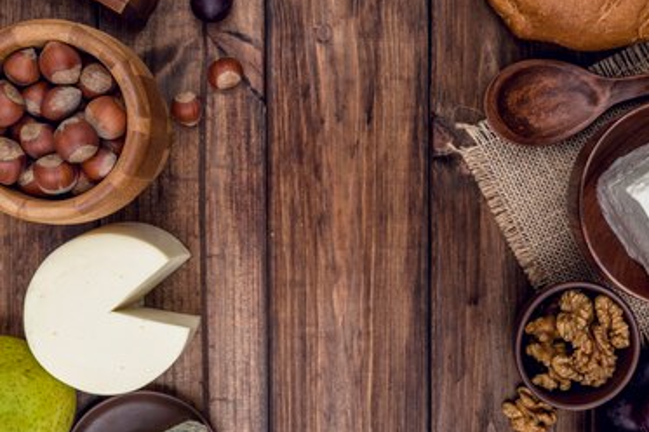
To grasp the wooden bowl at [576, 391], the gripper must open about 2.4 inches.
